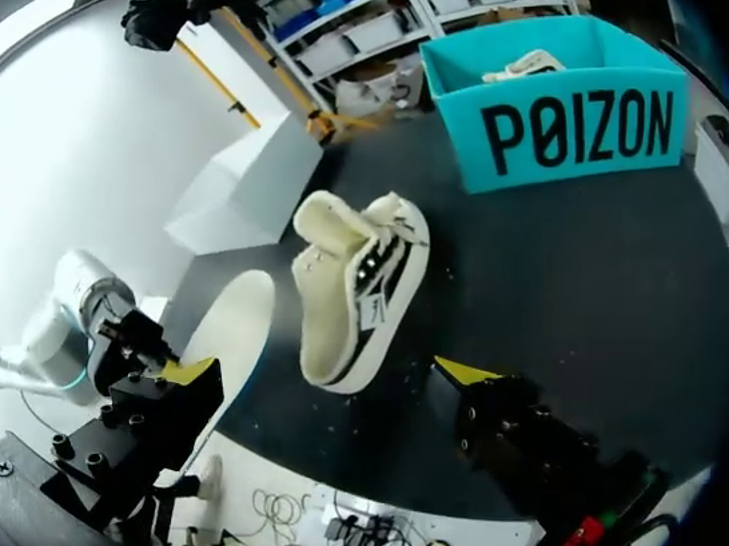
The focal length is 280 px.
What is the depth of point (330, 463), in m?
0.257
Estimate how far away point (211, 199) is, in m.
0.807
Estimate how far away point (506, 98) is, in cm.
21.6
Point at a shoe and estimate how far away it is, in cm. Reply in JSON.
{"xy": [359, 283], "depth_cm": 27.2}
